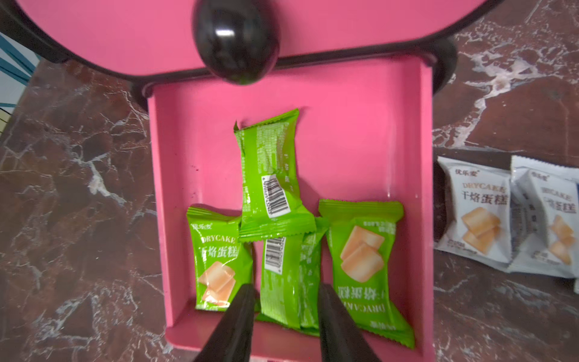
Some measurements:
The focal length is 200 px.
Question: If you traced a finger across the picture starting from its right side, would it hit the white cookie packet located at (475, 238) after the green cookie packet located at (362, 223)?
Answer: no

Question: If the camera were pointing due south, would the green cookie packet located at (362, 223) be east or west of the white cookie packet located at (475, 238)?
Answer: east

